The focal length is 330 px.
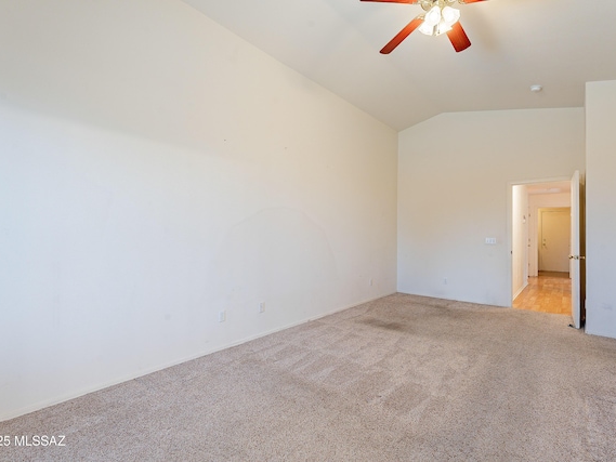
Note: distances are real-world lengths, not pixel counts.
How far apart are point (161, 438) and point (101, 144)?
2141 mm

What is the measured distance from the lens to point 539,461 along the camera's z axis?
1.72 metres

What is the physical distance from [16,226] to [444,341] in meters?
3.97

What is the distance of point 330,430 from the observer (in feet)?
6.69

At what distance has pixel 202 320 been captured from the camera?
3.25 meters

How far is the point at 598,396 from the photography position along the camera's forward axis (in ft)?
7.89

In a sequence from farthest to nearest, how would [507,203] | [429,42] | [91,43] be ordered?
[507,203] > [429,42] > [91,43]

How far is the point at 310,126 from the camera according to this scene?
448 centimetres

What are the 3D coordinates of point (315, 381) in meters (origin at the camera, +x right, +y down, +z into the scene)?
(0.07, 1.24, 2.69)

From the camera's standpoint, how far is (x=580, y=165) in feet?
15.6

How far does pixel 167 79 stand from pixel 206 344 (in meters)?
2.52

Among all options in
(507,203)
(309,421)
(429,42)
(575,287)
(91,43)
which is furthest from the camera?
(507,203)

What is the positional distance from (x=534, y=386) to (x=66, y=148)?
401cm

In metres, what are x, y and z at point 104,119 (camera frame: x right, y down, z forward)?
(-1.59, -0.87, 2.61)

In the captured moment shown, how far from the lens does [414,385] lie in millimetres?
2595

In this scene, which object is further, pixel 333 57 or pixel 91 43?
pixel 333 57

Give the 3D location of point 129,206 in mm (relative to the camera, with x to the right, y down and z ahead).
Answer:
(-1472, -206, 2743)

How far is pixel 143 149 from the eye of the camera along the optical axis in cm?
283

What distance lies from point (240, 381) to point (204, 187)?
1.82 metres

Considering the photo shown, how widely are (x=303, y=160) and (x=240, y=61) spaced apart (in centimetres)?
139

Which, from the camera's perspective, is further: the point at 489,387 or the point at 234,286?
the point at 234,286

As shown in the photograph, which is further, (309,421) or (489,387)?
(489,387)

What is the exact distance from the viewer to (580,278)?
433 cm
